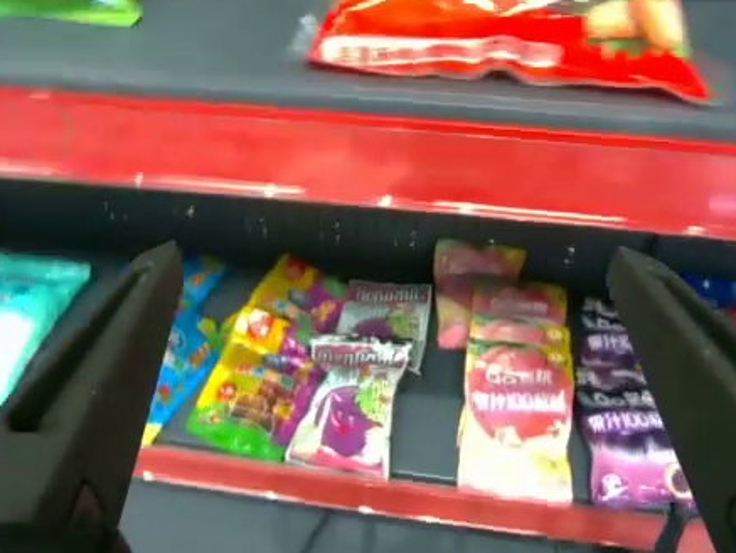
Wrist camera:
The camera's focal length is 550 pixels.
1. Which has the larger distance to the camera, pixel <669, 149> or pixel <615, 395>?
pixel <615, 395>
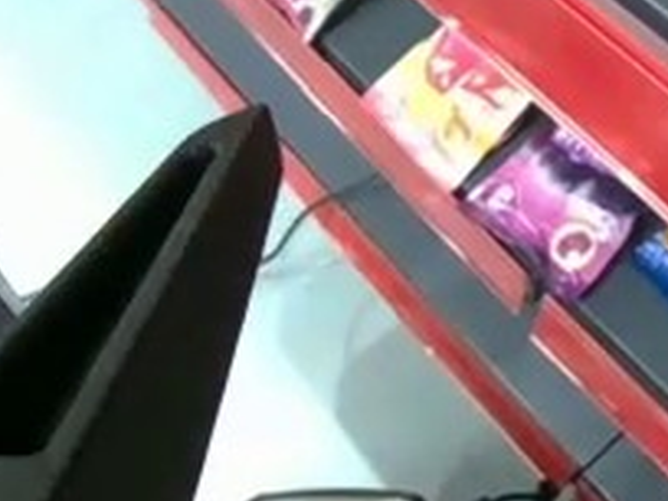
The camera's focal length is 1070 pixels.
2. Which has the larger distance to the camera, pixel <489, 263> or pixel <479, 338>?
pixel <479, 338>
